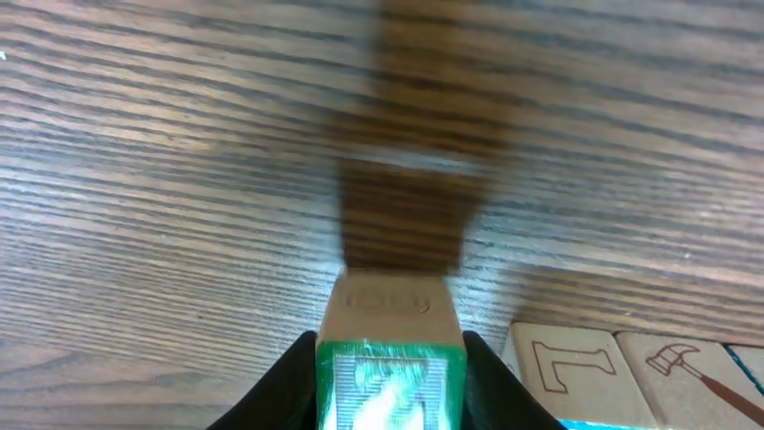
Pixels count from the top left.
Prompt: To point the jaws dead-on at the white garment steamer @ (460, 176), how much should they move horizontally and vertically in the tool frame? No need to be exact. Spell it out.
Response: No white garment steamer visible.

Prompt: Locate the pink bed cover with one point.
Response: No pink bed cover in this image.

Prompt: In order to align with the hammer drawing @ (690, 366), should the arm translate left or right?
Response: Right.

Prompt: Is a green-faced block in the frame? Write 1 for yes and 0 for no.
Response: 1

